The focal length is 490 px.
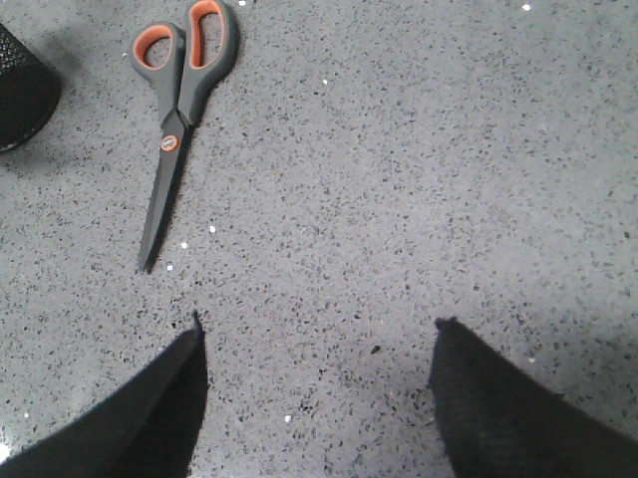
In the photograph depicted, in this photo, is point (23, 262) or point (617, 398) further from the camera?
point (23, 262)

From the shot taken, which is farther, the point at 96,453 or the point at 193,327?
the point at 193,327

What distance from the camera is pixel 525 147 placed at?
0.242 metres

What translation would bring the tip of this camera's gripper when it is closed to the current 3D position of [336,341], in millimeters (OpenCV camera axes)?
(6, 20, 109)

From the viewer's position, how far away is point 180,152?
297mm

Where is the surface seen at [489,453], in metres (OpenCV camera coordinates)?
(0.028, 0.038, 0.083)

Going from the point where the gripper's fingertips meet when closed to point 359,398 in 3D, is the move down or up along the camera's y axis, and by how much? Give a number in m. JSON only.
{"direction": "down", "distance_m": 0.042}

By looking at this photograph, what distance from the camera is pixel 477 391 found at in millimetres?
88

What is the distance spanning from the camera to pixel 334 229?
251 millimetres

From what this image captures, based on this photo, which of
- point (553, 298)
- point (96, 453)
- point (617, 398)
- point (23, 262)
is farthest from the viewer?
point (23, 262)

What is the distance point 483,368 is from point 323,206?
0.176 meters

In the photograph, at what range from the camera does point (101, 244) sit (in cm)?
28.9

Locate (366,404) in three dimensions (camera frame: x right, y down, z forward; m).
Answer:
(0.019, 0.076, 0.211)

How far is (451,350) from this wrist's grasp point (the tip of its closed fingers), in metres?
0.032

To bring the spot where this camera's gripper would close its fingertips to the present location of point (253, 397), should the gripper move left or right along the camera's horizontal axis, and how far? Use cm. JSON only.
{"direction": "left", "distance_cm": 3.2}

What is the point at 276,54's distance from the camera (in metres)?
0.318

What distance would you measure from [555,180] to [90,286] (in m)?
0.252

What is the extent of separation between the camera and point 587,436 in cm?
6.9

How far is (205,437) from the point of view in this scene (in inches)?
8.83

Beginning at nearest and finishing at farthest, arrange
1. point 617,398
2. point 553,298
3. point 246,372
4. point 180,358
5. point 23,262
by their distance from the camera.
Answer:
point 180,358
point 617,398
point 553,298
point 246,372
point 23,262

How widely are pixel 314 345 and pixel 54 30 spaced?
346 millimetres

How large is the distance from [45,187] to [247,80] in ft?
0.492

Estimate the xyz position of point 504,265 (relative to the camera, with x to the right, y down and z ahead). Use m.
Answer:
(0.082, 0.017, 0.220)

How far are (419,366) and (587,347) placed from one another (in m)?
0.067

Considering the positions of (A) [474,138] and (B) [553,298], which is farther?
(A) [474,138]

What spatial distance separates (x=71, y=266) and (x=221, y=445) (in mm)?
144

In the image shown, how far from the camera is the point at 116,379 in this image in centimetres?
24.9
